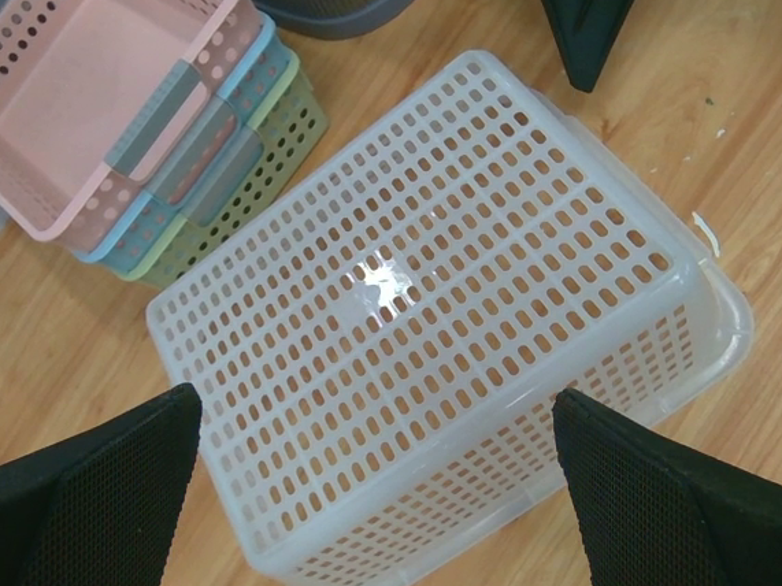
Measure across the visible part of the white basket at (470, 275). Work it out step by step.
Real span ≈ 24.6 cm
Edges: (302, 182), (547, 494)
Span in the image = √((547 - 302)² + (494 - 182)²) = 397 px
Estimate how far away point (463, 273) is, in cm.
31.4
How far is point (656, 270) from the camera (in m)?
0.280
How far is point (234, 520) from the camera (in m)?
0.323
